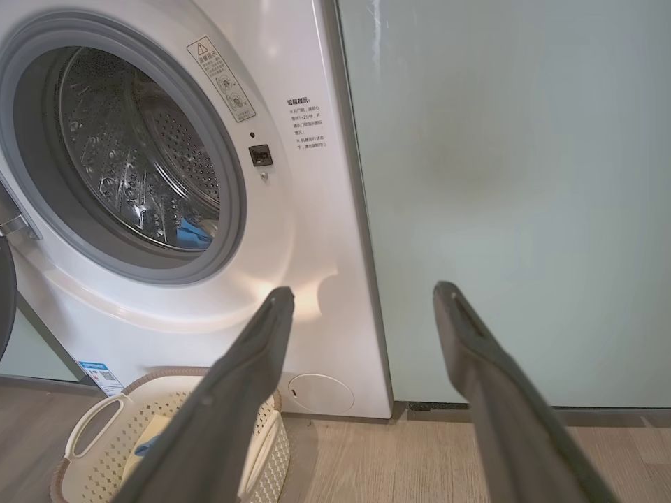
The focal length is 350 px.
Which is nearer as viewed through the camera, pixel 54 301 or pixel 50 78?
pixel 50 78

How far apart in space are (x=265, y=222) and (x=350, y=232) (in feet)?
0.360

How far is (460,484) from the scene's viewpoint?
1.607 ft

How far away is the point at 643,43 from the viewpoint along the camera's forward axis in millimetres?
240

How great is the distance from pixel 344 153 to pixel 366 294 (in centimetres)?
17.9

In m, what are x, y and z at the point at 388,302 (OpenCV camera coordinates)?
(0.068, 0.065, 0.430)

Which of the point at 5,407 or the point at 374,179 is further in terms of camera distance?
the point at 5,407

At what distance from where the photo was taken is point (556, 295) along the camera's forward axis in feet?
1.232

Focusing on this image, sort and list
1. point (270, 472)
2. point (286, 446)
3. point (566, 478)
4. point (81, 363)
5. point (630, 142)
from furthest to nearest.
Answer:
1. point (81, 363)
2. point (286, 446)
3. point (270, 472)
4. point (630, 142)
5. point (566, 478)

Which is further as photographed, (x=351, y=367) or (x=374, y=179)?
(x=351, y=367)

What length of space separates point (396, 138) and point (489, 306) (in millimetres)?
231

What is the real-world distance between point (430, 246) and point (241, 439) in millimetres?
333

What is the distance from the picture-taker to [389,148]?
327 mm

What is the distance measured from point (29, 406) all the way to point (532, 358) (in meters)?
1.091

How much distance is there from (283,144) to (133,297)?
0.383 m

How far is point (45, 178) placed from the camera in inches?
19.17

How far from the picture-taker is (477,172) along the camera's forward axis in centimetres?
32.2

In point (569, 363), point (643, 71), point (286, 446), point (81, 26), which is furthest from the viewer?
point (286, 446)

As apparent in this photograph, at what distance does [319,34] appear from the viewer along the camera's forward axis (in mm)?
288

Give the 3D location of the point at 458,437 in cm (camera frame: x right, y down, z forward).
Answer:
(20.4, 31.0, 55.0)

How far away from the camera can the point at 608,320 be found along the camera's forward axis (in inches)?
14.95

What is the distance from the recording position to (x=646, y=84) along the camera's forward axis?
0.254m

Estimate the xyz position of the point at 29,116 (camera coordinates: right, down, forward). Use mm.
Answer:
(-382, -169, 440)
